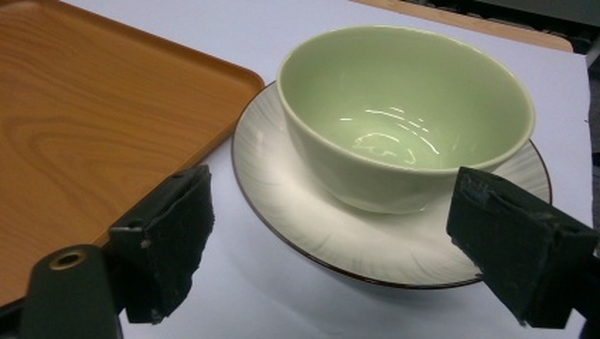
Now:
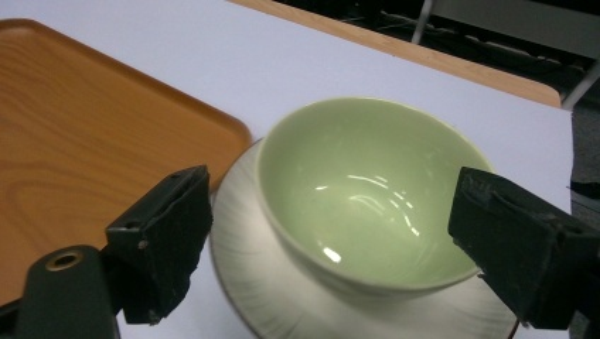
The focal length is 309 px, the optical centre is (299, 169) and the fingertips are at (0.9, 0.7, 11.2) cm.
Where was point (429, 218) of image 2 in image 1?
[450, 140]
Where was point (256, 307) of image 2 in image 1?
[287, 226]
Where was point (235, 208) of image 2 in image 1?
[256, 144]
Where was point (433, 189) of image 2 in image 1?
[453, 112]
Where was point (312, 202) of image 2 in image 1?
[330, 135]
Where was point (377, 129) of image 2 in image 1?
[392, 57]
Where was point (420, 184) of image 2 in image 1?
[438, 111]
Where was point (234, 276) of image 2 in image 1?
[263, 201]
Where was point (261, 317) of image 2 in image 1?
[292, 233]
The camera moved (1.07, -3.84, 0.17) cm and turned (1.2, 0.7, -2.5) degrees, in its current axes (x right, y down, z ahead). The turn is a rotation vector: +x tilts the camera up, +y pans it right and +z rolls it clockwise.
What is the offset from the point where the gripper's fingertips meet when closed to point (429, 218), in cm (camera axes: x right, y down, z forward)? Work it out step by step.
Same point in image 1: (450, 140)
Lens distortion: small
With the camera's turn undone = (450, 140) rotated by (-1.2, -0.7, 2.5) degrees = (446, 153)
Disparity in y = 153 − 218 = -65 px
Pixels from centre = 153 − 169 = -16 px
Depth = (focal length × move down − pixels from centre × move ahead) ÷ disparity = (309 × (-3.84) − (-16) × 0.17) ÷ (-65) = (-1186.56 − (-2.72)) ÷ (-65) = -1183.84 ÷ (-65) = 18.2 cm
Right of the camera = (x − centre x) × depth ÷ focal length = (429 − 299) × 18.2 ÷ 309 = 7.7 cm
Down from the camera = (y − centre y) × depth ÷ focal length = (218 − 169) × 18.2 ÷ 309 = 2.9 cm
Offset = (right, down, depth) − fingertips = (7.7, 2.9, 18.2) − (0.9, 0.7, 11.2) = (6.8, 2.2, 7.0) cm
Between the fingers? no
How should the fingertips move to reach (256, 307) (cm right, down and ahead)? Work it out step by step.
Same point in image 1: (287, 226)
Lens distortion: small
With the camera's turn undone = (287, 226) rotated by (-1.2, -0.7, 2.5) degrees = (281, 232)
Disparity in y = 232 − 307 = -75 px
Pixels from centre = 232 − 169 = 63 px
Depth = (focal length × move down − pixels from centre × move ahead) ÷ disparity = (309 × (-3.84) − 63 × 0.17) ÷ (-75) = (-1186.56 − 10.71) ÷ (-75) = -1197.27 ÷ (-75) = 16.0 cm
Right of the camera = (x − centre x) × depth ÷ focal length = (256 − 299) × 16.0 ÷ 309 = -2.2 cm
Down from the camera = (y − centre y) × depth ÷ focal length = (307 − 169) × 16.0 ÷ 309 = 7.1 cm
Offset = (right, down, depth) − fingertips = (-2.2, 7.1, 16.0) − (0.9, 0.7, 11.2) = (-3.1, 6.4, 4.8) cm
Between the fingers? no
